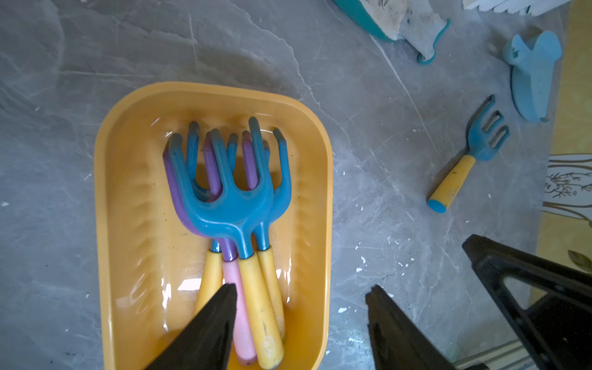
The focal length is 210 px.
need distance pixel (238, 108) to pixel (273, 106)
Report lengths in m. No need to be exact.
0.03
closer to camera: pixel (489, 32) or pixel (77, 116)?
pixel (77, 116)
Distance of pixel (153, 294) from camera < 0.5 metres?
Yes
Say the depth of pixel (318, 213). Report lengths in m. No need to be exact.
0.19
